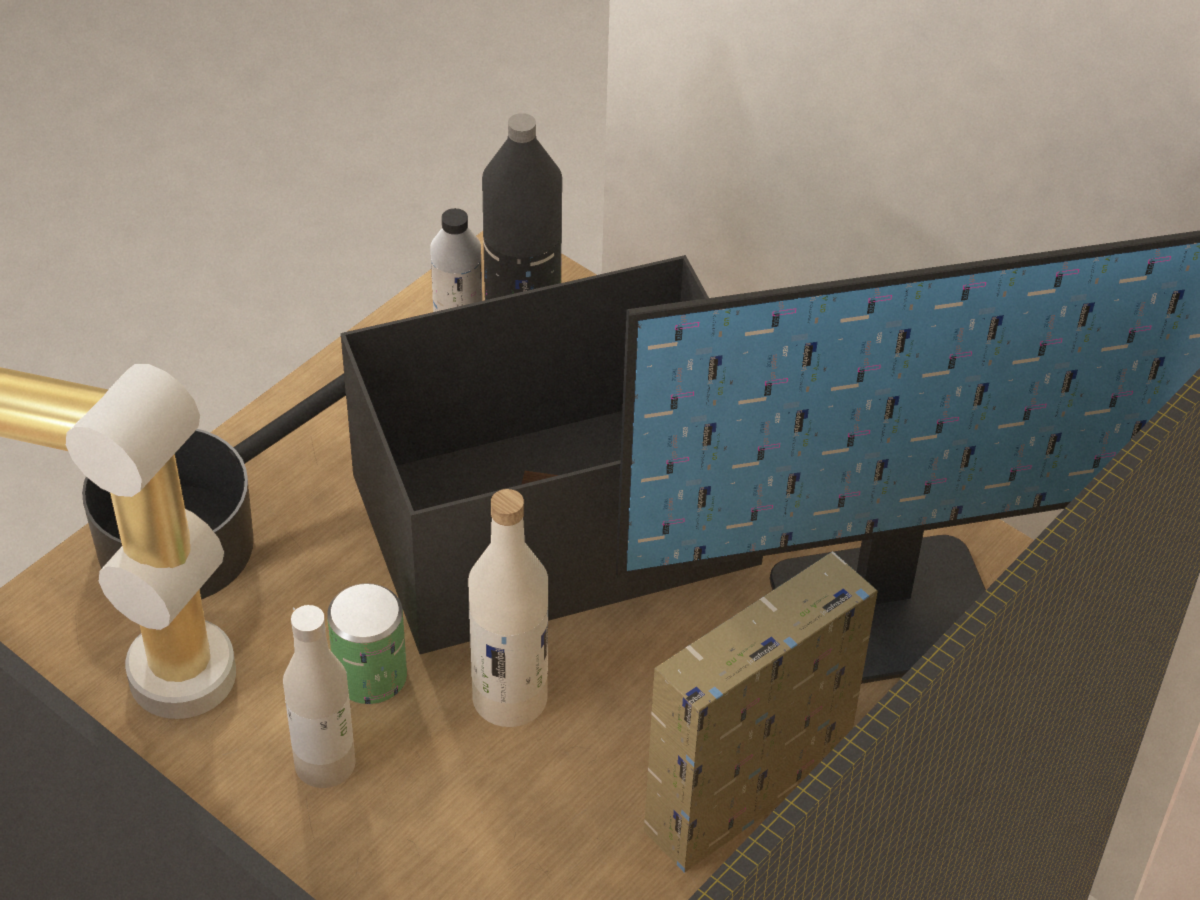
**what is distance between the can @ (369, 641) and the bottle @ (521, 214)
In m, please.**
0.53 m.

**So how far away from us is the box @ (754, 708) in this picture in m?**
2.04 m.

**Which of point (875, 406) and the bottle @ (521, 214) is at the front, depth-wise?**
Point (875, 406).

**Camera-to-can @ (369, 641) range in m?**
2.21 m.

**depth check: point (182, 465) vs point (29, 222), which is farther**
Point (29, 222).

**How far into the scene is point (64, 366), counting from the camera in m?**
3.79 m.

